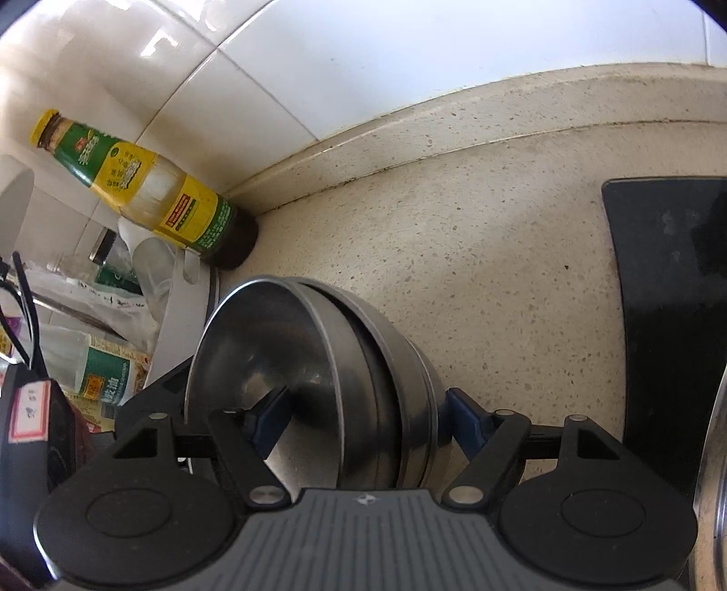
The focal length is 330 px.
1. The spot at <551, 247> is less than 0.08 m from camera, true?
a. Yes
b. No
b
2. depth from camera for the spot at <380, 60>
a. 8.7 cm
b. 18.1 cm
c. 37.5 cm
b
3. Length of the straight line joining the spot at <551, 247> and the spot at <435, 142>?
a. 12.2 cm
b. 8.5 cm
a
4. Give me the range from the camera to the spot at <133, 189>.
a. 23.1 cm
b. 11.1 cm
a
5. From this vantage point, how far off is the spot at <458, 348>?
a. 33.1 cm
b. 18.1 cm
b
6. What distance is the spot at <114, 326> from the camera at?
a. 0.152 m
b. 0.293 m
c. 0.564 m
b
